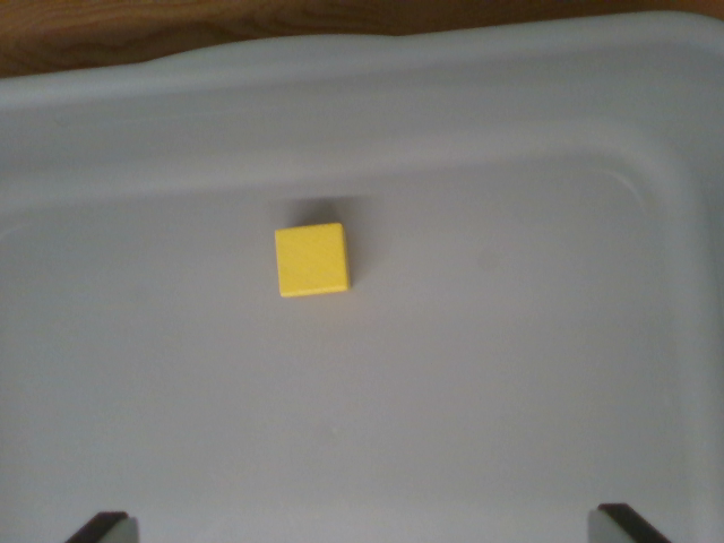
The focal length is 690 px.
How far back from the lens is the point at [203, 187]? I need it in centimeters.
48.5
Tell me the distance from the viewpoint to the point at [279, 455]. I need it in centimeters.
48.1
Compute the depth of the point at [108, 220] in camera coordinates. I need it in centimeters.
48.7
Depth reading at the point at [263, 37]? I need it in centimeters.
49.8
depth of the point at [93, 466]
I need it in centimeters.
48.4
